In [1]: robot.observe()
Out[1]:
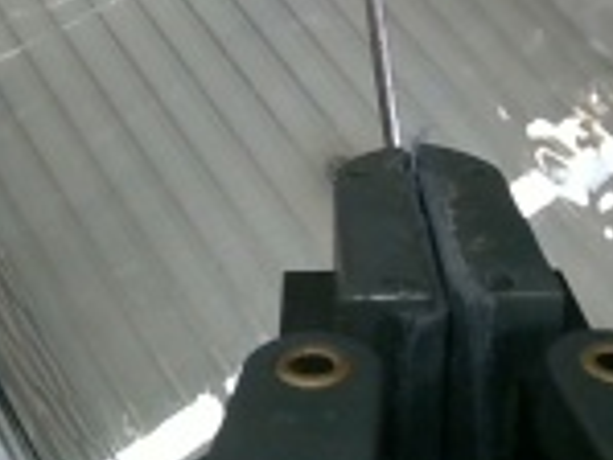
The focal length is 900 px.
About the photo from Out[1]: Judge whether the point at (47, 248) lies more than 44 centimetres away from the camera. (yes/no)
no
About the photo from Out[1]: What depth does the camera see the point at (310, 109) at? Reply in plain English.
Maybe 21.6 centimetres.
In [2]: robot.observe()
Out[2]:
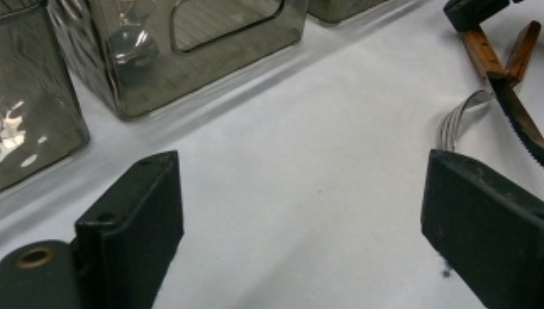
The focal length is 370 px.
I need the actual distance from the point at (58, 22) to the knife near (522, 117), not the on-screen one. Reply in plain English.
It comes to 26.6 centimetres.
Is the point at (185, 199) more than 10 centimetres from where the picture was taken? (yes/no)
yes
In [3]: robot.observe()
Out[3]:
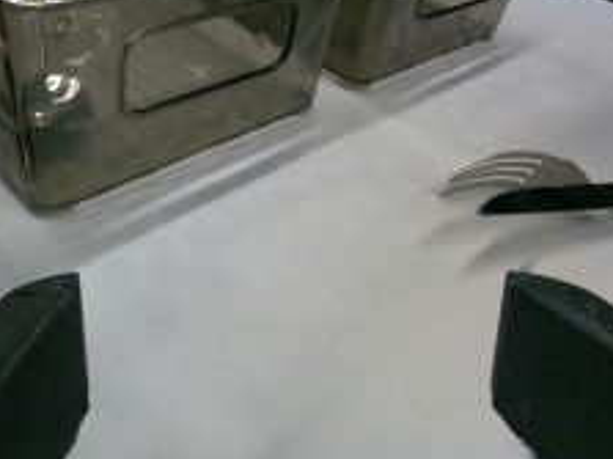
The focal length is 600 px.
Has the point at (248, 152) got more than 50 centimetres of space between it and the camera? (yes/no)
no
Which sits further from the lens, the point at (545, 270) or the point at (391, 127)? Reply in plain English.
The point at (391, 127) lies farther out.
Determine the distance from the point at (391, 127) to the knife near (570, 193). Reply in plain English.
Just about 8.6 centimetres.
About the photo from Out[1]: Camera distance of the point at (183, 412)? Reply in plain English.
18.8 centimetres, roughly.
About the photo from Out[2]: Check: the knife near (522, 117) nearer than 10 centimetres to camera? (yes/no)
no
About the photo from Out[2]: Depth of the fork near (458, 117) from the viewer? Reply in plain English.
Looks like 23.2 centimetres.
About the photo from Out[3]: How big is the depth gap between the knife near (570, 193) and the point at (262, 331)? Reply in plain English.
The gap is 7.6 centimetres.
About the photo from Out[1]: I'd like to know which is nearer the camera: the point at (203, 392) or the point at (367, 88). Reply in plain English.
The point at (203, 392) is closer.
